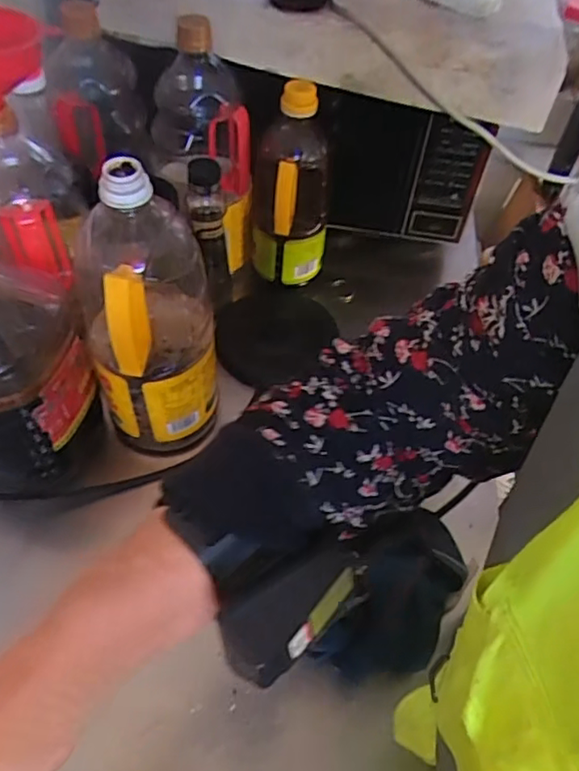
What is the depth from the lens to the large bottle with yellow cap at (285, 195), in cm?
70.0
